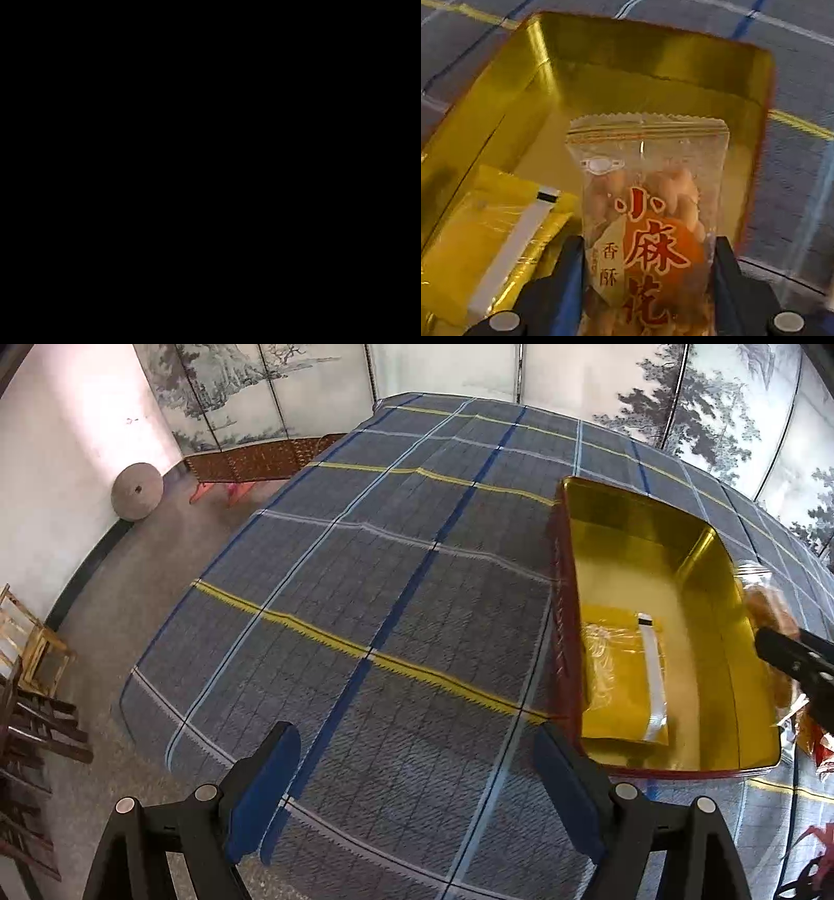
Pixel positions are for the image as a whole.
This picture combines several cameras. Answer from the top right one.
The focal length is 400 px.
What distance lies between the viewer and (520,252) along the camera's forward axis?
0.641 feet

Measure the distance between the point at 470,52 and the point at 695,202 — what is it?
289mm

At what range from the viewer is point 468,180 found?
245 mm

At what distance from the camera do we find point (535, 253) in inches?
7.74

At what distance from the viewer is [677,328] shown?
10.0 centimetres

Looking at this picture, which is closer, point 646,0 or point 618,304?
point 618,304

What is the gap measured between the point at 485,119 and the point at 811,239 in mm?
217

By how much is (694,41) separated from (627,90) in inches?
2.45

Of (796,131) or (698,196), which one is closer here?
(698,196)

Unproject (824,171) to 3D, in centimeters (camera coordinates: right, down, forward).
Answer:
(12.4, 0.4, 22.8)

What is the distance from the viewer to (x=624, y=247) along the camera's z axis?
109 mm

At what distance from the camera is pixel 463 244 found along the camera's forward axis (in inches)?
7.88

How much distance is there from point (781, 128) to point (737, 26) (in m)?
0.12

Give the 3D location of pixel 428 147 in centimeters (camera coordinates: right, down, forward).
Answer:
(-11.4, -1.1, 20.6)

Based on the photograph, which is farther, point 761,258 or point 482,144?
point 482,144

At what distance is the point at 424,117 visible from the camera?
286 millimetres

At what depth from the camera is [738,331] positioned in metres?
0.08
